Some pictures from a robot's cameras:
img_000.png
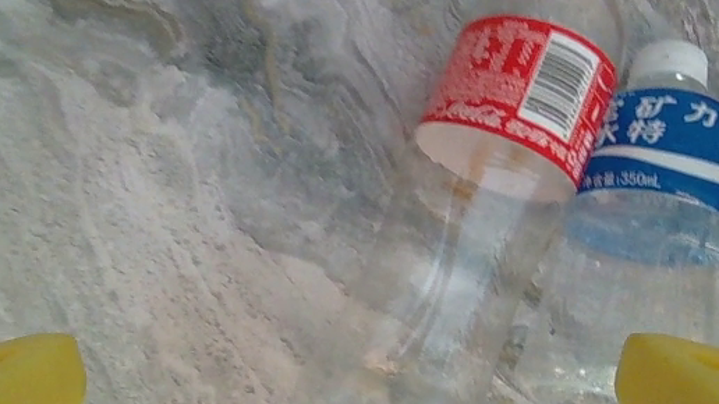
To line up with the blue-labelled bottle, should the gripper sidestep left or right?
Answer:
Right.
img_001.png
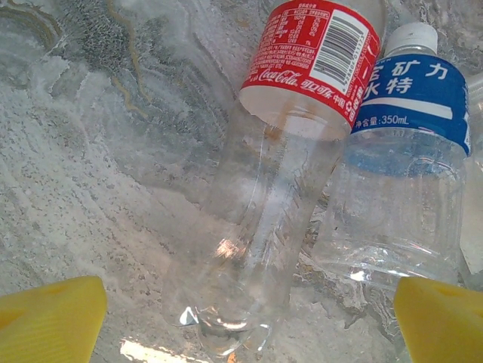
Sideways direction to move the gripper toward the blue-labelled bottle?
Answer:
Right.
